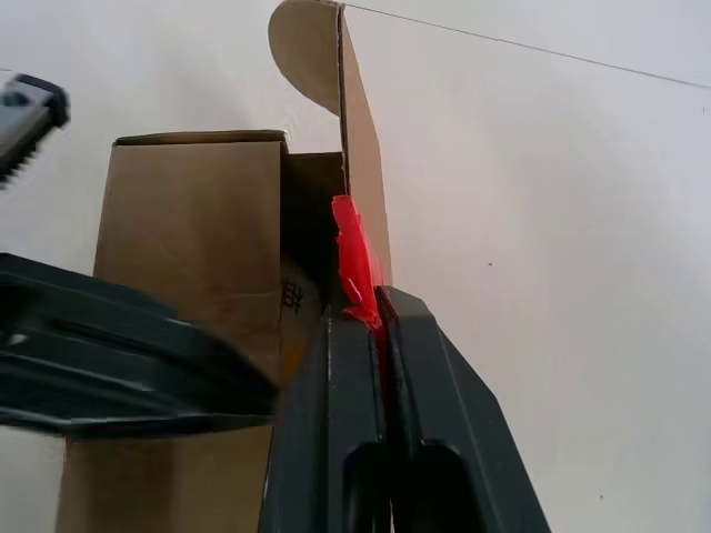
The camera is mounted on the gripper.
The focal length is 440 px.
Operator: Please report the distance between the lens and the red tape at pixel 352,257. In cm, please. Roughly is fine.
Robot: about 8 cm
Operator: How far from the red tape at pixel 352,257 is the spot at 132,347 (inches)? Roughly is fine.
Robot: about 2 in
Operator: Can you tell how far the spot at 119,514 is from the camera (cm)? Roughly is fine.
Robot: about 10 cm
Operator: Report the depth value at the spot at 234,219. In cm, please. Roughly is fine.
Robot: about 13 cm
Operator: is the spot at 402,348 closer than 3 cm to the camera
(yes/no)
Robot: no
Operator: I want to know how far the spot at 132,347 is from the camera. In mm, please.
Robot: about 93 mm
